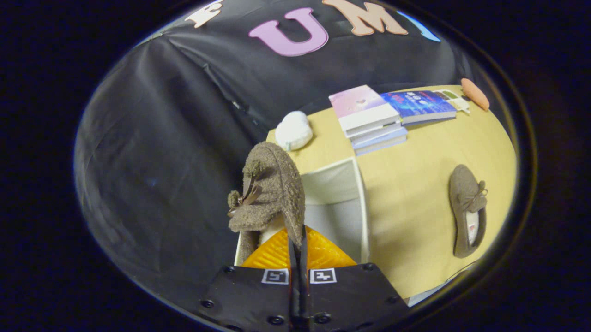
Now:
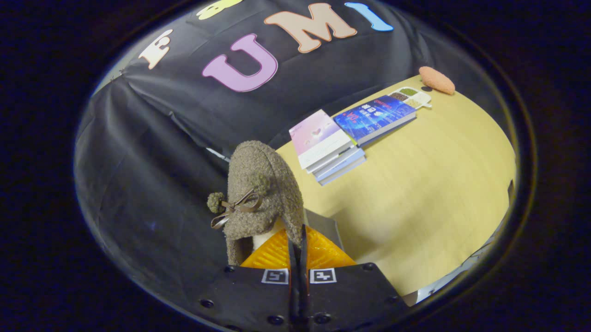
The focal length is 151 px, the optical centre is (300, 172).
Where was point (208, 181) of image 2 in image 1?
[227, 134]
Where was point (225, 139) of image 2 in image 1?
[255, 96]
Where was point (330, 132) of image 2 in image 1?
[376, 104]
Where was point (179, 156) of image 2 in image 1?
[203, 104]
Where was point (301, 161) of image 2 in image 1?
[342, 123]
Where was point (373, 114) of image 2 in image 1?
[418, 101]
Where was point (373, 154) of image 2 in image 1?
[414, 137]
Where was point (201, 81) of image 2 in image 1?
[245, 40]
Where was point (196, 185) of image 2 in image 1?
[213, 135]
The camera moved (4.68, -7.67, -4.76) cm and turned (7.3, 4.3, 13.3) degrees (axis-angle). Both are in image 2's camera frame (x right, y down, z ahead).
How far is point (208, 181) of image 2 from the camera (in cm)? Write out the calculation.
Same point in image 1: (227, 134)
Lens distortion: too large to triangulate
Estimated depth ≈ 63.8 cm
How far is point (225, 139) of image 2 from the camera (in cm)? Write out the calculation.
Same point in image 1: (255, 96)
Lens distortion: too large to triangulate
Estimated depth ≈ 73.3 cm
